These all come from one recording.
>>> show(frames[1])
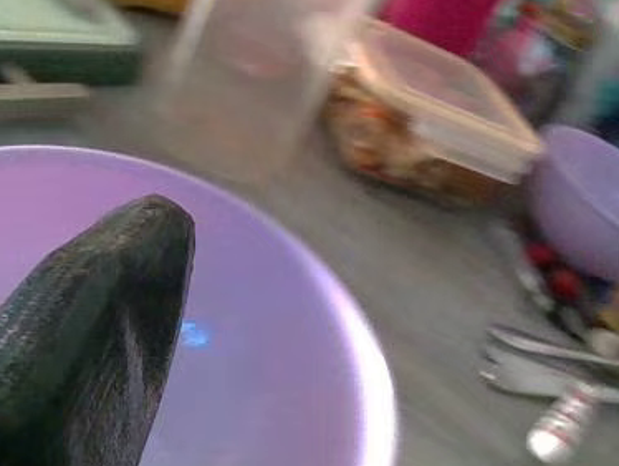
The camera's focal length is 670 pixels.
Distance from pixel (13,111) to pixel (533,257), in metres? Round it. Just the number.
0.30

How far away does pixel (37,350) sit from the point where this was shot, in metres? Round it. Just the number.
0.06

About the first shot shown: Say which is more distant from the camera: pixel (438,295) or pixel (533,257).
pixel (533,257)

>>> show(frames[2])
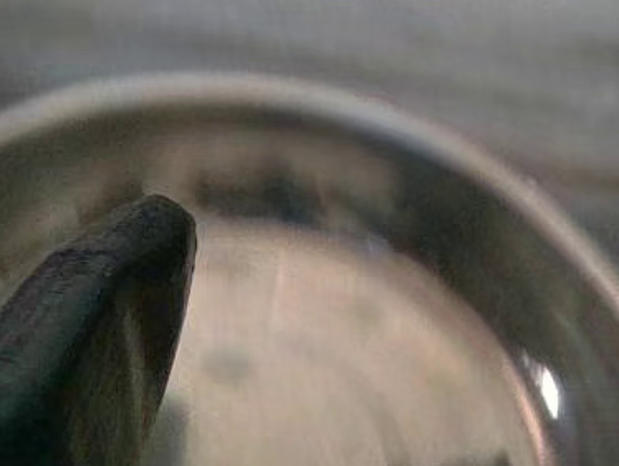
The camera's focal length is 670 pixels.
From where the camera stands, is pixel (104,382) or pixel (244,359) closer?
pixel (104,382)

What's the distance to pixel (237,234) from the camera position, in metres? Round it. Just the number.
0.14

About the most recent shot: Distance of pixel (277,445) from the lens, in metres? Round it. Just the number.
0.12

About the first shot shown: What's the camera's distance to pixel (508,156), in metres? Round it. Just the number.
0.39

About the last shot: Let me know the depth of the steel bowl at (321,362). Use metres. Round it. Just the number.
0.13

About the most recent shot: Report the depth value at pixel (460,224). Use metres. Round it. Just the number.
0.14

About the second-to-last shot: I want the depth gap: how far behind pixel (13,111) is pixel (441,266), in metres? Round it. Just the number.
0.08

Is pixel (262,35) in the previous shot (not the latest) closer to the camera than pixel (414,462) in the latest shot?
no

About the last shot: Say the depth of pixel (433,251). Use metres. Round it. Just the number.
0.14

